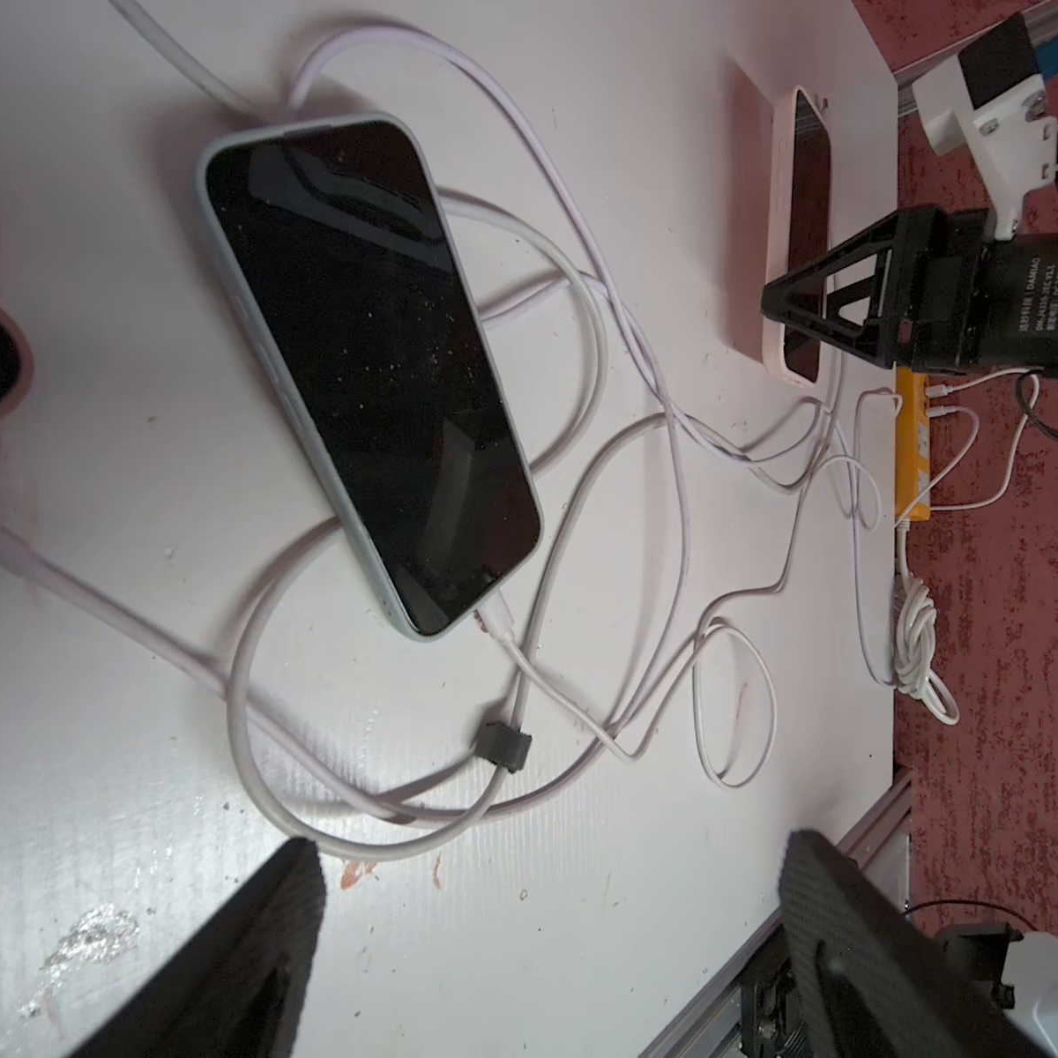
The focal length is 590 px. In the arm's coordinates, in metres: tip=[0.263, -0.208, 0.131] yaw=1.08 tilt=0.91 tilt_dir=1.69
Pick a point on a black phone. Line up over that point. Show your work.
Black phone: pixel (339, 262)
Going straight down, the gripper lands at: (268, 710)
Offset right in the picture ≈ 0.015 m
Offset up in the picture ≈ 0.125 m
Picture right, in the arm's axes = (cos(yaw), sin(yaw)) = (cos(1.08), sin(1.08)) = (0.471, 0.882)
Picture up, in the arm's axes = (-sin(yaw), cos(yaw)) = (-0.882, 0.471)
Move = offset right * picture right + offset up * picture up = 0.015 * (0.471, 0.882) + 0.125 * (-0.882, 0.471) = (-0.103, 0.072) m
New position = tip + move = (0.263, -0.208) + (-0.103, 0.072) = (0.160, -0.136) m
Length of the move = sqrt((-0.103)^2 + 0.072^2) = 0.126 m
Lined up before moving (within 0.02 m)? 0.126 >= 0.02, so no
